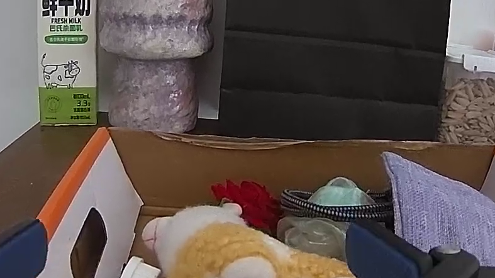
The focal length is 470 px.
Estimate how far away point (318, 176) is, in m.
0.356
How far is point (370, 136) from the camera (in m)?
0.521
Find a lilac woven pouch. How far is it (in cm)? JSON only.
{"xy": [446, 220], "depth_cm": 23.3}
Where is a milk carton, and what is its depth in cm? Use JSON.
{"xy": [67, 31], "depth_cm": 54.6}
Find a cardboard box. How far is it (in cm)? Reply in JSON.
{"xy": [263, 151], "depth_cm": 35.2}
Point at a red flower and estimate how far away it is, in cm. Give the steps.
Location: (245, 195)
Opposite edges: (225, 181), (278, 222)
Size in the image = sqrt((278 - 225)^2 + (222 - 181)^2) = 67 px
Real size ≈ 4.6 cm
Depth = focal length * real size / size in the image = 470 * 4.6 / 67 = 32.3 cm
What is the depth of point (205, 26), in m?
0.540
